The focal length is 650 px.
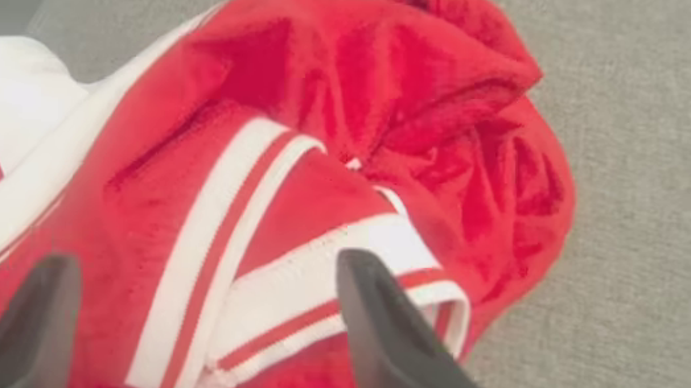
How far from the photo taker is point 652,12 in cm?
29.7

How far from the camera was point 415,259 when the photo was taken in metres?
0.146

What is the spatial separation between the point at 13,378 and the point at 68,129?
96 mm

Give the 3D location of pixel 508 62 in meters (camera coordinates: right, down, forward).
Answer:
(0.043, -0.035, 0.190)

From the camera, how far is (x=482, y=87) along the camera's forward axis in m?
0.195

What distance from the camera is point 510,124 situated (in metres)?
0.214

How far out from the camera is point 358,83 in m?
0.176

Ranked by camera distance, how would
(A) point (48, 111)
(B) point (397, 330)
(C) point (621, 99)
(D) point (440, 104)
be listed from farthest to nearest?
1. (C) point (621, 99)
2. (D) point (440, 104)
3. (A) point (48, 111)
4. (B) point (397, 330)

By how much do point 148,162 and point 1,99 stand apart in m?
0.074

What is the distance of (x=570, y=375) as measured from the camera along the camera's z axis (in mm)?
207

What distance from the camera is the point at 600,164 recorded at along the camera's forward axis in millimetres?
249

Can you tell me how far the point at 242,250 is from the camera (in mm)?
142

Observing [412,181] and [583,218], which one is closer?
[412,181]

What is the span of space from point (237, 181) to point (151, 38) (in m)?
0.151

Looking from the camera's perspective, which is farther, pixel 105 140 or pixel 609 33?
pixel 609 33

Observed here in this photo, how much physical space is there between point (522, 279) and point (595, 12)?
0.144 m

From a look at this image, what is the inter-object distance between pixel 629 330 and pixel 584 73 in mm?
103

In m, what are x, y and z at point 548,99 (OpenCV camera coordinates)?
(0.074, -0.034, 0.261)

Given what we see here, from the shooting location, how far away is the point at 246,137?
0.479 ft

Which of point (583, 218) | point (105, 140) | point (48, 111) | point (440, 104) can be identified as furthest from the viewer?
point (583, 218)

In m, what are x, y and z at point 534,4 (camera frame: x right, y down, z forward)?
(0.076, -0.078, 0.290)

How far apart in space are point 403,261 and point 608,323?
0.336 feet

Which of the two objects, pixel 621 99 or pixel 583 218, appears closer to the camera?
pixel 583 218
